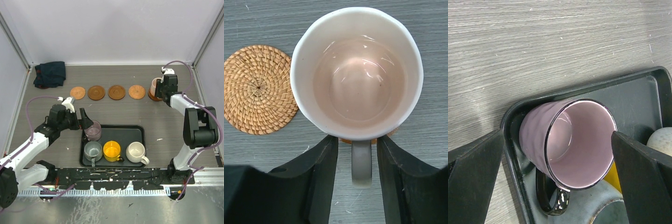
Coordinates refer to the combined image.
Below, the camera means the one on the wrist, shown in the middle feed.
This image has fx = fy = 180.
Q: Question for the scene: gripper goes 23 millimeters ahead in its facing direction — is the pink cup near (357, 74) still beyond it? (Y/N)
A: Y
Q: Hey, is the hand aimed at the pink cup near (357, 74) to within about 40 millimeters? (Y/N)
A: Y
